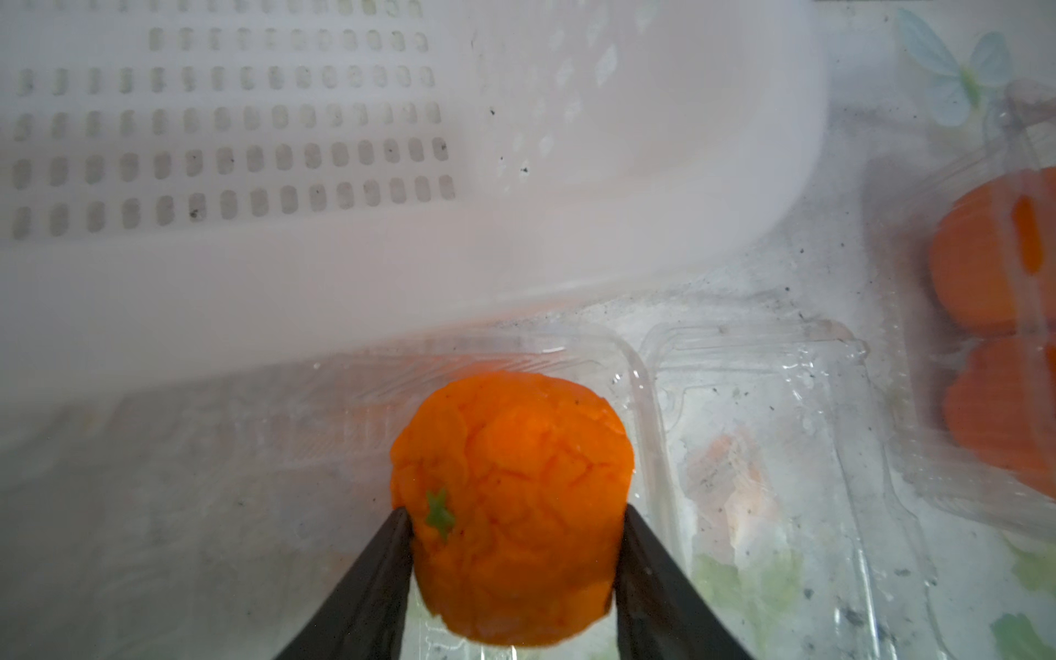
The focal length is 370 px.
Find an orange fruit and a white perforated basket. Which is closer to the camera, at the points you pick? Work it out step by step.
Orange fruit: pixel (511, 455), depth ≈ 8.2 cm
White perforated basket: pixel (287, 180), depth ≈ 13.8 cm
Comparison: 8.2 < 13.8
Closer to the camera: orange fruit
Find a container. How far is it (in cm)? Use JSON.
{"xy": [940, 349], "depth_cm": 18.6}
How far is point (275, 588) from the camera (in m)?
0.116
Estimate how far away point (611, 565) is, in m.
0.084
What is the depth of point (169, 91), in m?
0.135
